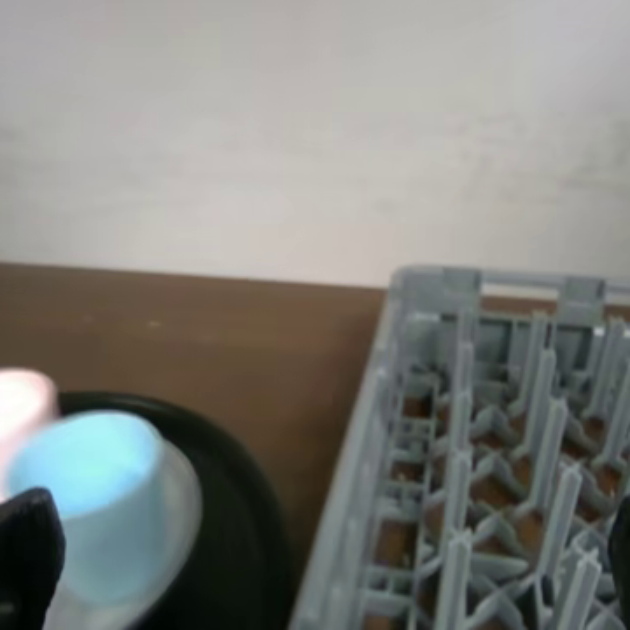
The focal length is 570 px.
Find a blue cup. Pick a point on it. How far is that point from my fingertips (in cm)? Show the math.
Where the fingertips would meet: pixel (326, 522), depth ≈ 9.5 cm
Blue cup: pixel (93, 457), depth ≈ 33.0 cm
Forward = object depth - fingertip depth = 33.0 - 9.5 = 23.5 cm
Right of the fingertips ≈ -13.6 cm
Down from the fingertips ≈ 4.9 cm
Distance = sqrt(forward^2 + right^2 + down^2) = sqrt(23.5^2 + (-13.6)^2 + 4.9^2) = 27.6 cm
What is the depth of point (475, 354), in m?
0.498
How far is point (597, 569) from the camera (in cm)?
23.0
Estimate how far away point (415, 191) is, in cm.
60.8
